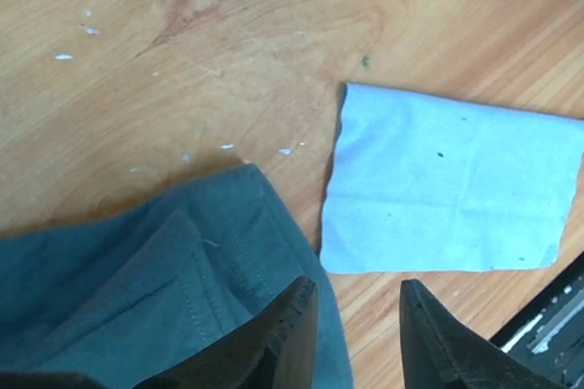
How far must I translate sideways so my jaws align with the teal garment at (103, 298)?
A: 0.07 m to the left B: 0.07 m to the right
A
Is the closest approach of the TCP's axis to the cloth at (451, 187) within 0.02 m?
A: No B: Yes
A
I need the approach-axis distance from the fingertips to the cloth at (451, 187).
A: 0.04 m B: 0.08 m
B
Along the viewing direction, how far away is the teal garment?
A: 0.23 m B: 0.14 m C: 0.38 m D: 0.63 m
B
